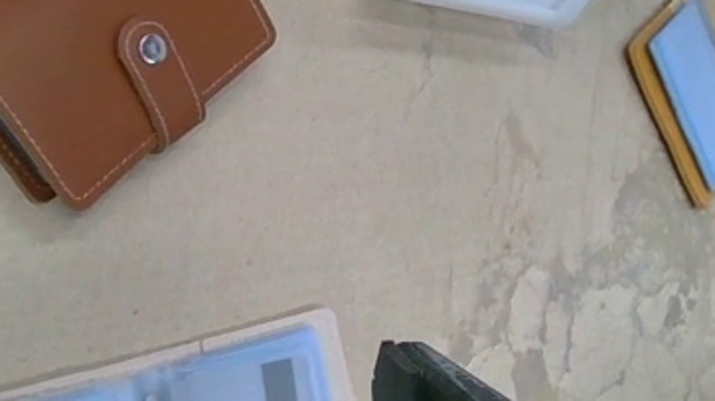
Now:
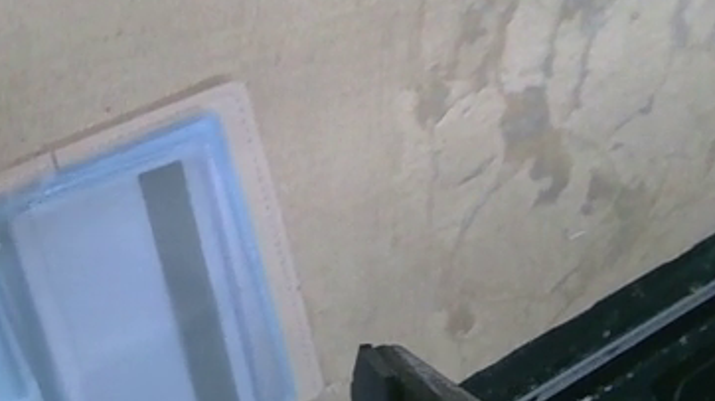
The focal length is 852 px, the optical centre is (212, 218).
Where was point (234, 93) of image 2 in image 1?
[326, 316]
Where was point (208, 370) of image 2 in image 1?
out of view
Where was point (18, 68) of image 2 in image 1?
[182, 276]
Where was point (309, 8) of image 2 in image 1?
[374, 265]
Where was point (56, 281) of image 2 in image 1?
out of view
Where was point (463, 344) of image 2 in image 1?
out of view
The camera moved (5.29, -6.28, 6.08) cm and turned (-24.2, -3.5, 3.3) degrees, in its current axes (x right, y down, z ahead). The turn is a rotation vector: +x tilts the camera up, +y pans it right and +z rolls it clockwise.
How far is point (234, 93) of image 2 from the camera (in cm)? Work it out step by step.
Same point in image 1: (326, 316)
Lens distortion: small
Without the rotation = (326, 316) rotated by (24.2, 3.5, -3.3) degrees = (381, -63)
Parallax in y = -63 - 93 = -156 px
Pixels from centre = -63 - 218 = -281 px
Depth = (focal length * move down - pixels from centre * move ahead) / parallax = (852 * (-6.28) - (-281) * 6.08) / (-156) = (-5350.56 - (-1708.48)) / (-156) = -3642.08 / (-156) = 23.3 cm
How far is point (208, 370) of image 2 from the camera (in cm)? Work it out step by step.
Same point in image 1: out of view, so can't triangulate
Depth by eye: about 24.4 cm
